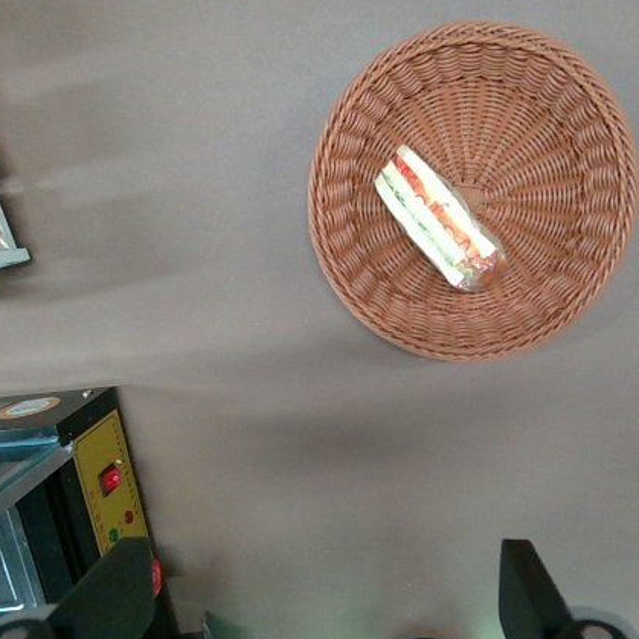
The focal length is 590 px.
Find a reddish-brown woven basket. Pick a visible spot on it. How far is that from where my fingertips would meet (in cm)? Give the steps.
Where the fingertips would meet: at (330, 548), depth: about 16.3 cm
Reddish-brown woven basket: at (504, 110), depth: about 54.3 cm
Forward = object depth - fingertip depth = 54.3 - 16.3 = 38.0 cm
Right of the fingertips: about 13.1 cm
Down from the fingertips: about -28.1 cm
Straight-line distance = sqrt(forward^2 + right^2 + down^2) = sqrt(38.0^2 + 13.1^2 + (-28.1)^2) = 49.0 cm
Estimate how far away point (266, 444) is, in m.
0.663
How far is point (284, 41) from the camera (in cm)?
55.1
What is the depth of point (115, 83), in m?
0.568
